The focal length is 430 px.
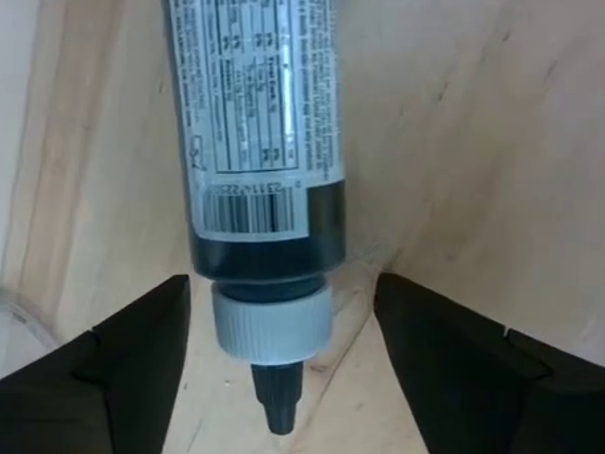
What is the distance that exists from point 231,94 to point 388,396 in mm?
89

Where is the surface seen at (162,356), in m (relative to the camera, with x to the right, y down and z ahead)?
(-0.026, 0.024, 0.077)

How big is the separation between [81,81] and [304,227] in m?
0.080

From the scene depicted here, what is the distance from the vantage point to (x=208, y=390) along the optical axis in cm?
13.1

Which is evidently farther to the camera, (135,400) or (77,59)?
(77,59)

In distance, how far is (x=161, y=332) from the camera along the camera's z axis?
0.077m

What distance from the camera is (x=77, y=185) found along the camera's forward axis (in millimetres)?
123

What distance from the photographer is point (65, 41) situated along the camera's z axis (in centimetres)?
11.3

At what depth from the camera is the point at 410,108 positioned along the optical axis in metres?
0.101

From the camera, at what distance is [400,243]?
0.109 m

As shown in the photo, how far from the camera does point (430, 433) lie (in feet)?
0.289

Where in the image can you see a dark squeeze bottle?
(251, 121)

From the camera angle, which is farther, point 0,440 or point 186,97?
point 186,97

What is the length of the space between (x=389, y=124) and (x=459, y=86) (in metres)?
0.016

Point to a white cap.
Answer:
[271, 321]

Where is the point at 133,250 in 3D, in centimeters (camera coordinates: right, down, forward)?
(-5.0, 0.7, 12.4)

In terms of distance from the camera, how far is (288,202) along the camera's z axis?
8.0 cm

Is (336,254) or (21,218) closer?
(336,254)

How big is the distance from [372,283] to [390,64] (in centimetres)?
5.2
